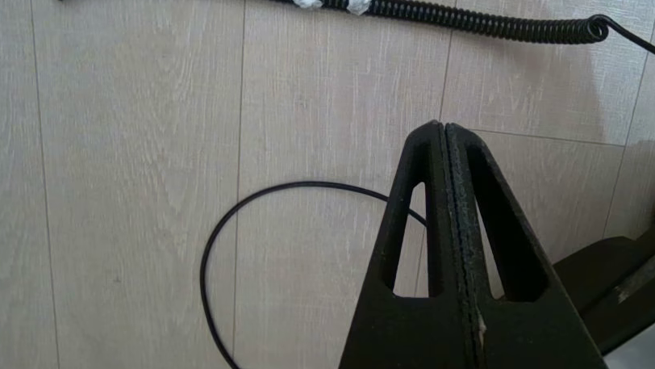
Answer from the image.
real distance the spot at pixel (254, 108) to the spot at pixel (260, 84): 2.6 centimeters
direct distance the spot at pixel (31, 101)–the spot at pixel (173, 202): 17.3 centimeters
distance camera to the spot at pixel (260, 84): 54.5 centimeters
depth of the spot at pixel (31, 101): 57.4 centimeters
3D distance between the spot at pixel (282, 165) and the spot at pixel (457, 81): 20.4 centimeters
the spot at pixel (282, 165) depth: 56.8 centimeters
